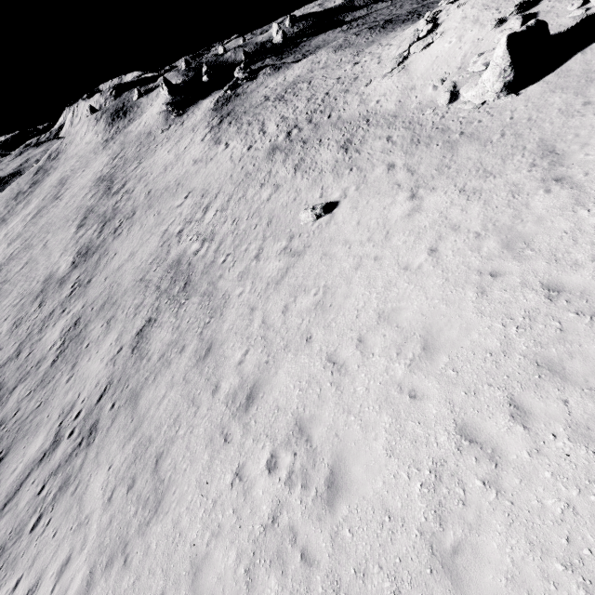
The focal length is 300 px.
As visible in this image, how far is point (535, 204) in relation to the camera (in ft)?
29.9

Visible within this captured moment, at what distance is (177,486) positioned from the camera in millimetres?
9367

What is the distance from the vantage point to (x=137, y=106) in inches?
2938

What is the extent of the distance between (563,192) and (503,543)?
30.6 feet

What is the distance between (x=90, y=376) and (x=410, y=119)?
23599 mm

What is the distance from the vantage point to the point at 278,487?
24.8 feet

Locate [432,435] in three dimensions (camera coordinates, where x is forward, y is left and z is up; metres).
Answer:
(6.41, -2.91, -2.97)

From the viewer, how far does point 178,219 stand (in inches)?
1018

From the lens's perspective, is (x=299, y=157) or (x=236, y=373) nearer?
(x=236, y=373)

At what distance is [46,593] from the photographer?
9188 millimetres

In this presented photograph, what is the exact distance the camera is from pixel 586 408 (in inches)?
210

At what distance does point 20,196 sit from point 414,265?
296ft

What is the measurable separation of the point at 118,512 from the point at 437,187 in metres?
16.9

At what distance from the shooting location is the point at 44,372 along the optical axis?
18906mm

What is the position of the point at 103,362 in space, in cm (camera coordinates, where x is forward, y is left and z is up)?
(1723, 1123, -374)

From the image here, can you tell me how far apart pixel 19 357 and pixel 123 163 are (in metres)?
37.8

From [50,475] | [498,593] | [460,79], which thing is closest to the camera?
[498,593]

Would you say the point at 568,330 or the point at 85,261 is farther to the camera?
the point at 85,261

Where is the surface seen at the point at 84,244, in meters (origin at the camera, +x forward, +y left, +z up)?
(31.38, 22.50, 5.64)

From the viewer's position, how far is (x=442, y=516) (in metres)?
5.45

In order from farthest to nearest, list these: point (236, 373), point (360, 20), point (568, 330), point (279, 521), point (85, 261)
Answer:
point (360, 20) > point (85, 261) > point (236, 373) > point (279, 521) > point (568, 330)

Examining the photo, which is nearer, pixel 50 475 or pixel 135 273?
pixel 50 475

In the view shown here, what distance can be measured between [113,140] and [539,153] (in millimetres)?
74901
